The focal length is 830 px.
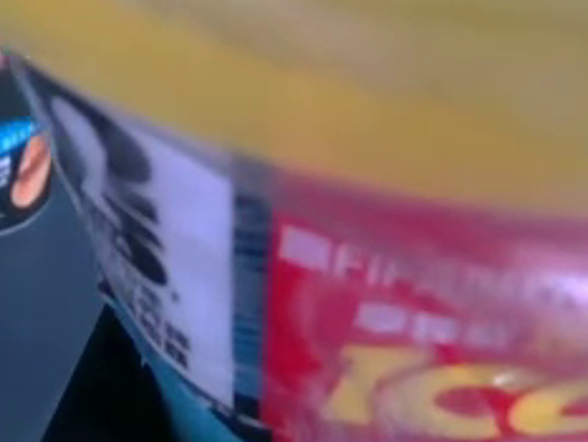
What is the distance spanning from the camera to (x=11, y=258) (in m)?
0.35

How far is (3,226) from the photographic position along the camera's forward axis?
34.9 cm

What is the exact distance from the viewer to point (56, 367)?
325mm

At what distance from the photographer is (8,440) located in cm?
30.0
